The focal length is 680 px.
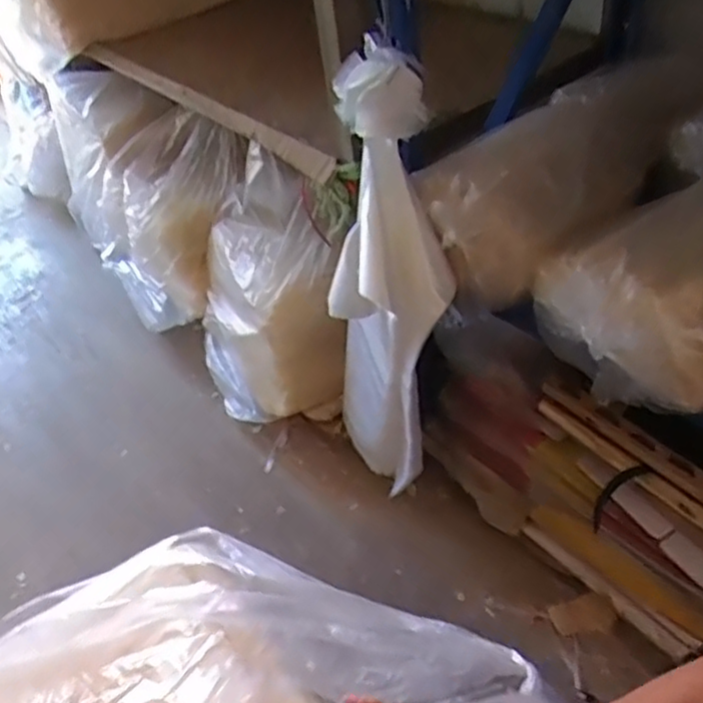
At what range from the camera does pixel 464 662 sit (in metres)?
0.530

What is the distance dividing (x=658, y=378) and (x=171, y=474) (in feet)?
2.921

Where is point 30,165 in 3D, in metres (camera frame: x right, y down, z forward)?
(-0.986, -0.570, 2.101)

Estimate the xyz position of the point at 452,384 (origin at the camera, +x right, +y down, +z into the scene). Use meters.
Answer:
(0.156, 0.050, 1.059)

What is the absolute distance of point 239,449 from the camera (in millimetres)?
1297

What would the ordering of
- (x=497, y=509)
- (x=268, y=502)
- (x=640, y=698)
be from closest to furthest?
(x=640, y=698), (x=497, y=509), (x=268, y=502)

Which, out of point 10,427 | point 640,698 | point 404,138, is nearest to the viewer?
point 640,698

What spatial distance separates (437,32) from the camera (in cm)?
102.5

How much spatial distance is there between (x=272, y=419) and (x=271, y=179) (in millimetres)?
433

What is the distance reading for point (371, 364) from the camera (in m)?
0.988

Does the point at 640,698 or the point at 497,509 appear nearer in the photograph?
the point at 640,698

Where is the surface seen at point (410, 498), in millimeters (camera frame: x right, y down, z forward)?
(99, 248, 1159)

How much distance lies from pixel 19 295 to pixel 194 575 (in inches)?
55.14

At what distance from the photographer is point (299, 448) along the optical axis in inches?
50.43

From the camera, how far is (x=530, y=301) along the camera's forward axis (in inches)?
29.20

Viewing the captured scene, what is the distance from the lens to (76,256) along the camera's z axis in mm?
1892

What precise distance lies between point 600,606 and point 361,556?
0.357 metres

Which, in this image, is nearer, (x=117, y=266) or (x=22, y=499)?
(x=22, y=499)

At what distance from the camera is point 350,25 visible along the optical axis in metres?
0.784

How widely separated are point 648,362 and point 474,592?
0.530 metres

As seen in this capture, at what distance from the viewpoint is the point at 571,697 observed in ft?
2.935

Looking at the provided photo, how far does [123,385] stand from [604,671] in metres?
1.057

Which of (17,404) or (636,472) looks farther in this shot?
(17,404)
